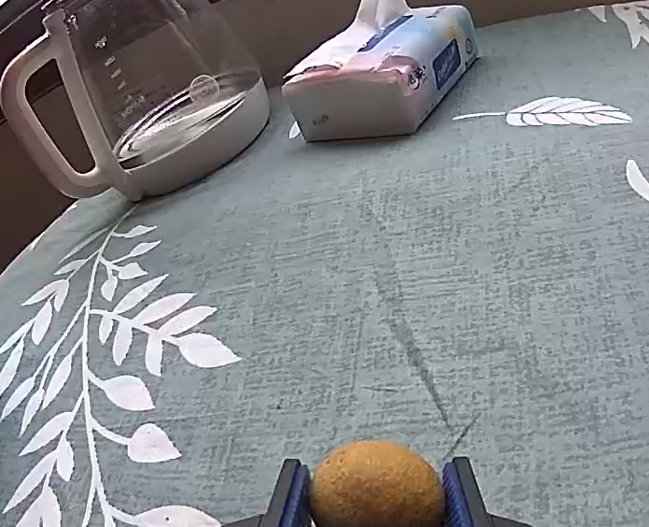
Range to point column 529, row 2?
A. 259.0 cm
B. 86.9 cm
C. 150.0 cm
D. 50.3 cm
D.
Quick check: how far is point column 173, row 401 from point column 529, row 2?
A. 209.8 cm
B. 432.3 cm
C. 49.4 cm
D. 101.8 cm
C.
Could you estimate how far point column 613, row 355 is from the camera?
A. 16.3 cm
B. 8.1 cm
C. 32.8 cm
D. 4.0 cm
A.
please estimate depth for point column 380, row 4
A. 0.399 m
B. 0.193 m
A.
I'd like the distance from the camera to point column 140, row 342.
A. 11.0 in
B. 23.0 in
A.
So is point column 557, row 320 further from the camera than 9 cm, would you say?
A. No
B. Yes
B.
